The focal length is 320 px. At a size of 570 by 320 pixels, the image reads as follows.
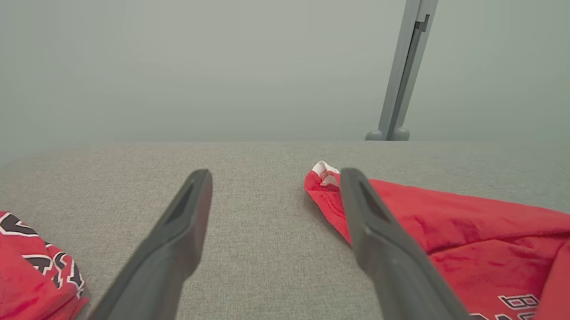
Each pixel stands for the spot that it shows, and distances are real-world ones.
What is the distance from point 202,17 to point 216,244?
1.628 ft

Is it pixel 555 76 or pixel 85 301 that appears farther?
pixel 555 76

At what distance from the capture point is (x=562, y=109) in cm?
80.0

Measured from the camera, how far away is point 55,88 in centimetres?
66.8

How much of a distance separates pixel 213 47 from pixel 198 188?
0.620 meters

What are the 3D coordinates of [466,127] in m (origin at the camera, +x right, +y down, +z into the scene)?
(0.461, -0.083, 0.816)

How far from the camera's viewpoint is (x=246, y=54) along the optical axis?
2.186 ft

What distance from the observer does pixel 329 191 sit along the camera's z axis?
1.020 ft

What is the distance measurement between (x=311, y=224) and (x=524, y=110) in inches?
30.54

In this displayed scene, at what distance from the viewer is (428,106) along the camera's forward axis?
77.6cm

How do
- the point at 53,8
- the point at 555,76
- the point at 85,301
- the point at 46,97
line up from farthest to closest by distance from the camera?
the point at 555,76 → the point at 46,97 → the point at 53,8 → the point at 85,301

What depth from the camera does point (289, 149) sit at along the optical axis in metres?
0.447

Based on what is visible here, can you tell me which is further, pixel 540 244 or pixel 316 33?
pixel 316 33

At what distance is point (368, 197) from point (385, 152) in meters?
0.375

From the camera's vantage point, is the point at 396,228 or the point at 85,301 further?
the point at 85,301

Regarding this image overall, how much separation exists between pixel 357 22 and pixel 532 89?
1.568 feet

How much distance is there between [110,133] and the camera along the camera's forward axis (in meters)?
0.731

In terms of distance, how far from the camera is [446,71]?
2.398 feet

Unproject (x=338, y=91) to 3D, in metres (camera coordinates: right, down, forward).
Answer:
(0.120, -0.154, 0.728)

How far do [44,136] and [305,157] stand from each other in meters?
0.647

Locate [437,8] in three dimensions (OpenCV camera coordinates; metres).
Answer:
(0.314, -0.311, 0.655)

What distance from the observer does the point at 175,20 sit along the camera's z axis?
2.030 ft

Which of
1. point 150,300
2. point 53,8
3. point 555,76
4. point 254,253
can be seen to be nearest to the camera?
point 150,300
